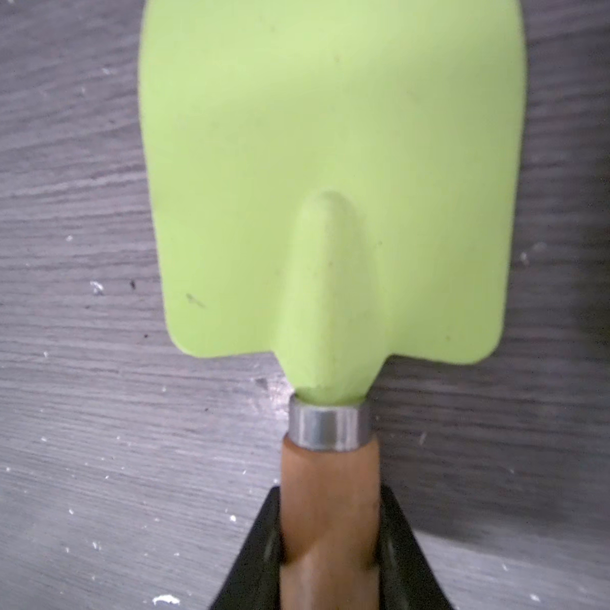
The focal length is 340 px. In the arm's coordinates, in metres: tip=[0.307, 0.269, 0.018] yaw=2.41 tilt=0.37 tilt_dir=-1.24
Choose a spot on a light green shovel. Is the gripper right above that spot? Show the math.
Light green shovel: pixel (333, 119)
Going straight down, the gripper lands at: (335, 501)
Offset right in the image ~ 0.000 m
Offset up in the image ~ 0.090 m
Image right, in the arm's axes = (cos(yaw), sin(yaw)) = (cos(2.41), sin(2.41)) = (-0.744, 0.668)
Image up, in the arm's axes = (-sin(yaw), cos(yaw)) = (-0.668, -0.744)
Move = offset right * image right + offset up * image up = 0.000 * (-0.744, 0.668) + 0.090 * (-0.668, -0.744) = (-0.060, -0.067) m
Target = tip + move = (0.307, 0.269) + (-0.060, -0.067) = (0.247, 0.202) m
Distance to move = sqrt((-0.060)**2 + (-0.067)**2) = 0.090 m
Lined up (within 0.02 m)? 0.090 >= 0.02, so no
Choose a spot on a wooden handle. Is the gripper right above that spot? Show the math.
Wooden handle: pixel (329, 481)
Going straight down, the gripper lands at: (335, 501)
Offset right in the image ~ 0.004 m
Offset up in the image ~ 0.024 m
Image right, in the arm's axes = (cos(yaw), sin(yaw)) = (cos(2.41), sin(2.41)) = (-0.744, 0.668)
Image up, in the arm's axes = (-sin(yaw), cos(yaw)) = (-0.668, -0.744)
Move = offset right * image right + offset up * image up = 0.004 * (-0.744, 0.668) + 0.024 * (-0.668, -0.744) = (-0.019, -0.015) m
Target = tip + move = (0.307, 0.269) + (-0.019, -0.015) = (0.288, 0.254) m
Distance to move = sqrt((-0.019)**2 + (-0.015)**2) = 0.024 m
Lined up (within 0.02 m)? 0.024 >= 0.02, so no
